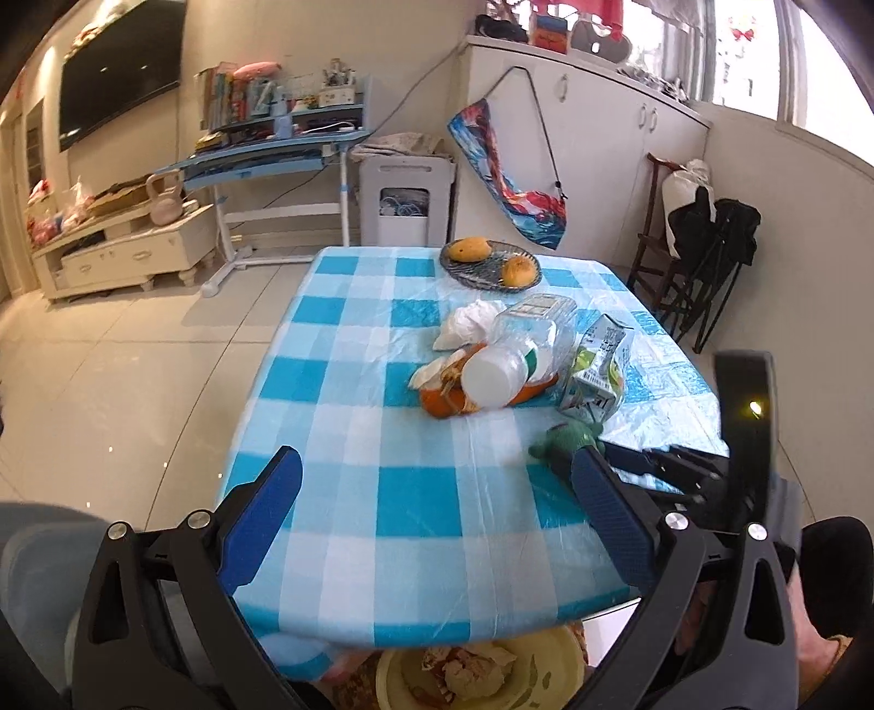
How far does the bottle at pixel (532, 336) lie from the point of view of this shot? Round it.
25 centimetres
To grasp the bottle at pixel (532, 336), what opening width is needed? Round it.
7 centimetres
